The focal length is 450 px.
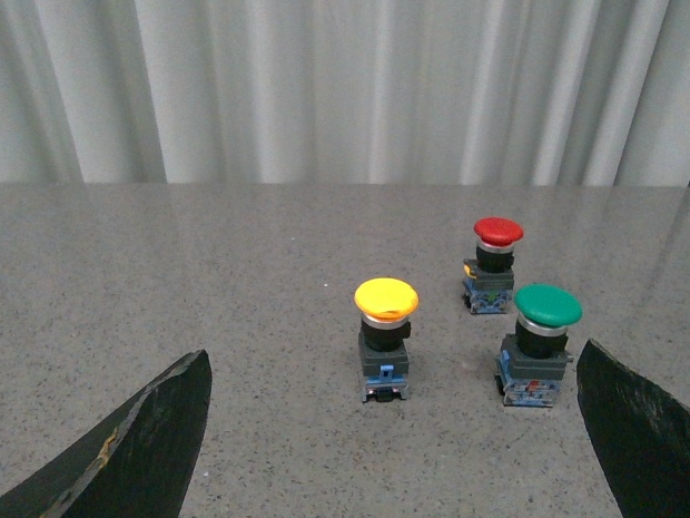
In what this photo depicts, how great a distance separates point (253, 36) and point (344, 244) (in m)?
0.31

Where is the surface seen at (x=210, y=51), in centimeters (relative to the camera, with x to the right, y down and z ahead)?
(-18.0, -27.8, 59.8)

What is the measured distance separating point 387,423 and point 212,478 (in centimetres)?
10.6

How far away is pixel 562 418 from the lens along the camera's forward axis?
0.28 metres

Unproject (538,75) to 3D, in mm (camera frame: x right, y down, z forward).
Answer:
(268, -255, 616)

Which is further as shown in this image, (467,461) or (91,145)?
(91,145)

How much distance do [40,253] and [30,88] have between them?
0.31 metres

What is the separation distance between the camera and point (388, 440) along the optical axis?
0.858 ft

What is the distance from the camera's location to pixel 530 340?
263mm

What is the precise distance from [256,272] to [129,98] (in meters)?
0.38

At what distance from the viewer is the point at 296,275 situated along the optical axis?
0.43 m

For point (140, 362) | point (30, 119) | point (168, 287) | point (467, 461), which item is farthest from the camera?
point (30, 119)

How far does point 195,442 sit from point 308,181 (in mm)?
607

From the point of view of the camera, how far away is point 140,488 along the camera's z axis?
0.07 metres

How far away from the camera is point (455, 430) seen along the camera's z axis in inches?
10.58

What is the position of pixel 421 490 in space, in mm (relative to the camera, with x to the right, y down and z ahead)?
(41, 124, 234)

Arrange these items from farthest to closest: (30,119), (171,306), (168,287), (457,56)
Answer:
(30,119), (457,56), (168,287), (171,306)

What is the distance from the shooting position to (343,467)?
0.24 meters

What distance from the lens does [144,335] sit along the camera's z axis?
1.137 feet

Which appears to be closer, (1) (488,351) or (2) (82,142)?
(1) (488,351)

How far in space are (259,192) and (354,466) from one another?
465 mm

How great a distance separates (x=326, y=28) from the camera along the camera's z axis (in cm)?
58.4

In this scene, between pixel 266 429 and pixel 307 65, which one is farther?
pixel 307 65
